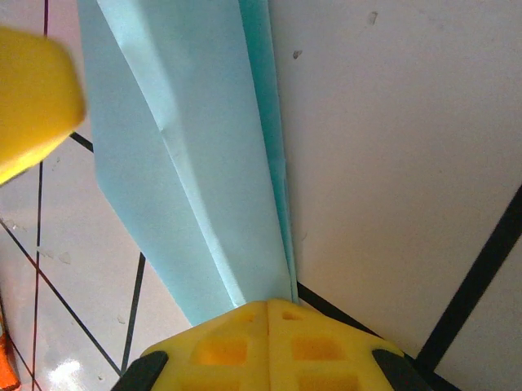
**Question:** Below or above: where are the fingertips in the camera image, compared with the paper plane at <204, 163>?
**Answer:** Below.

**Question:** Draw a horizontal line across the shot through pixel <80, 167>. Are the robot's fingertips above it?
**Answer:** Nope.

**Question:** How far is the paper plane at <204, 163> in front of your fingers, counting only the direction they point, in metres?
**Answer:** 0.024 metres.

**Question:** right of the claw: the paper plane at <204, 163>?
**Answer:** Nope.

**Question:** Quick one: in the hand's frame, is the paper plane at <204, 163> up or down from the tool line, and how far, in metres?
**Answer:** 0.039 metres up.

